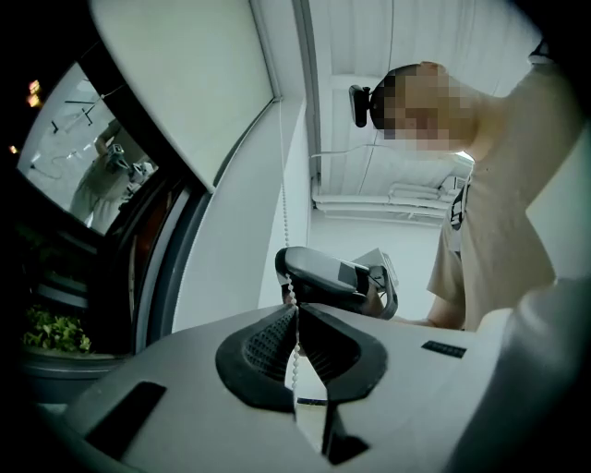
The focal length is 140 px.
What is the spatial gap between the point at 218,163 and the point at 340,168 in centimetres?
166.6

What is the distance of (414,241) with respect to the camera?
1.802m

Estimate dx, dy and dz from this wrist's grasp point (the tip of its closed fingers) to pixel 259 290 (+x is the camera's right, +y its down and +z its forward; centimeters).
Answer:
(-8.5, 6.0, 16.0)

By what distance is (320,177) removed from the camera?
1.653m

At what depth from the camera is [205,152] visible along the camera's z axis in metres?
0.353

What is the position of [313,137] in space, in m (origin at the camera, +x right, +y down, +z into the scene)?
(0.190, -1.090, 1.361)

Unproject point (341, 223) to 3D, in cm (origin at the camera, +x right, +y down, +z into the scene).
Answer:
(68.1, -18.4, 206.3)

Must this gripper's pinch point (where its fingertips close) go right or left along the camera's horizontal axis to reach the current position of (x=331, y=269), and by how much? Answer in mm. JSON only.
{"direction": "right", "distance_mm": 26}

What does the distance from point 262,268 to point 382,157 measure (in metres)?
1.884

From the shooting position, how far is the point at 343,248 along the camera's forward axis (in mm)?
1900

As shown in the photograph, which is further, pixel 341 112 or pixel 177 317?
pixel 341 112

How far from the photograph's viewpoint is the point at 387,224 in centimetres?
196.5

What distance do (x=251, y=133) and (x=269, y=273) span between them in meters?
0.676

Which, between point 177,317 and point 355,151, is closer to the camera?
point 177,317

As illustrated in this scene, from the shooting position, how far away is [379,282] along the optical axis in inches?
6.22

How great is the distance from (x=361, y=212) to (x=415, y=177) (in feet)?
3.109

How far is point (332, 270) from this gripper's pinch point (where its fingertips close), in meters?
0.040

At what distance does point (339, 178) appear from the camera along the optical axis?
186.7 cm

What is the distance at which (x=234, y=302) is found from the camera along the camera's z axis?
0.876 ft

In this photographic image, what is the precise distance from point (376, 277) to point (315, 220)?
2.007 m

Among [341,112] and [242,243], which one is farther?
[341,112]

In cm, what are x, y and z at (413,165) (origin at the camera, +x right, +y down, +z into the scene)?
(152.1, -90.5, 139.5)

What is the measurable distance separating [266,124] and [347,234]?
1.741 meters

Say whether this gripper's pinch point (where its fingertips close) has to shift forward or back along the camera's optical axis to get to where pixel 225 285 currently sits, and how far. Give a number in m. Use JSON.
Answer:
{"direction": "forward", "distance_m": 0.176}

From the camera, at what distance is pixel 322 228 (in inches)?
81.42

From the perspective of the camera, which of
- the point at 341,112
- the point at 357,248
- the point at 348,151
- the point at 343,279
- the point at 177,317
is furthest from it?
the point at 357,248

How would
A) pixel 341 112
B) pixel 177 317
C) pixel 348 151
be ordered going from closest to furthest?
pixel 177 317 → pixel 341 112 → pixel 348 151
